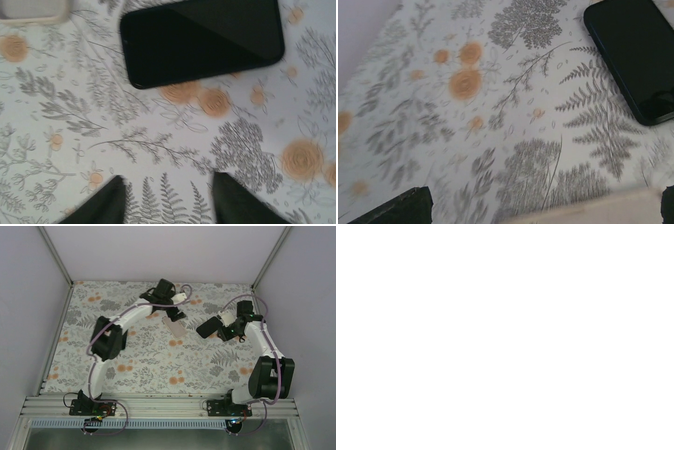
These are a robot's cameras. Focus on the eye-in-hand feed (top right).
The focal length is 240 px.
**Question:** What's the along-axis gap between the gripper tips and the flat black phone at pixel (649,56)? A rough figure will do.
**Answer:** 17 cm along the approach axis.

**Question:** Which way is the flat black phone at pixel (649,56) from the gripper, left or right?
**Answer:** Right, that's it.

